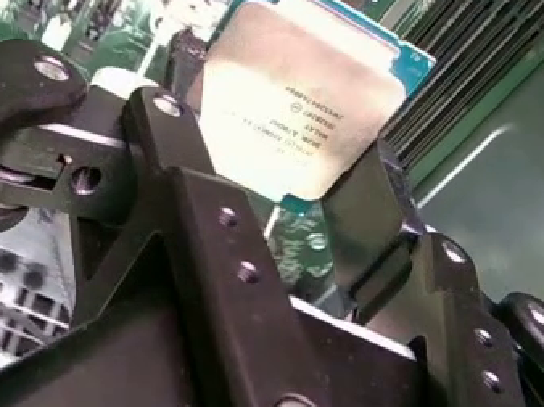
camera depth of pixel <333, 49>: 0.137 m.
distance camera to the cpu seen at <313, 110>: 0.144 m.
straight-line distance pixel <184, 271> to pixel <424, 169>: 0.188 m.
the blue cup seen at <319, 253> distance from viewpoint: No blue cup visible.
